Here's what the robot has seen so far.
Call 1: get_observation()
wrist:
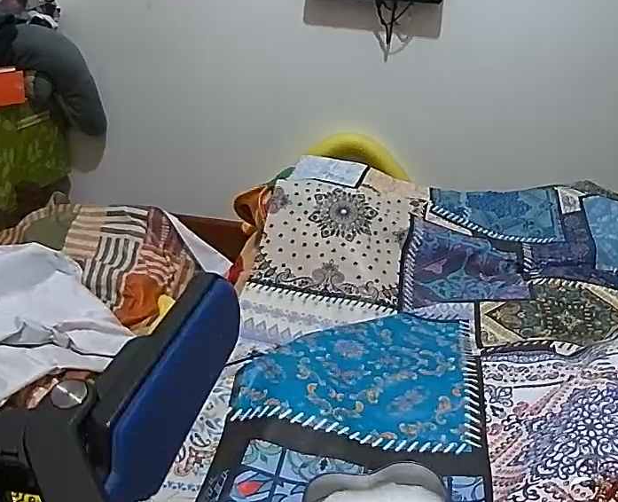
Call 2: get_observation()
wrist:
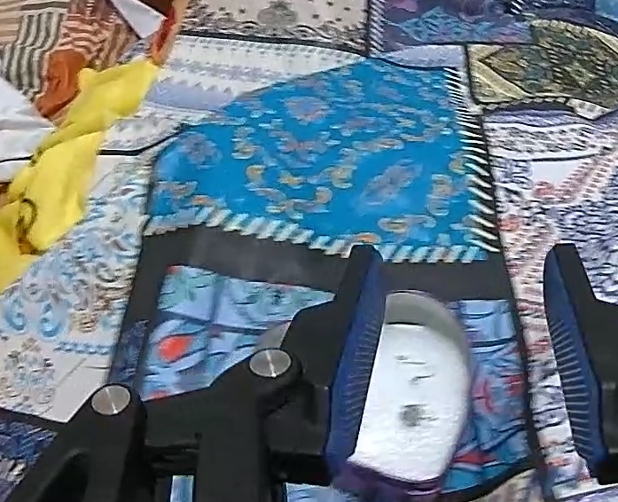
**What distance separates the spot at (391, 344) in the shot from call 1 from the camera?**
60.5 cm

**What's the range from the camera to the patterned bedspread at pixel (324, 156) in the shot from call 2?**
37.1 cm

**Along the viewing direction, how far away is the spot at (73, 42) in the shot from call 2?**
86.2 cm

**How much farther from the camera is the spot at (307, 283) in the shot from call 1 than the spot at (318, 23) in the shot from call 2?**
22.7 cm

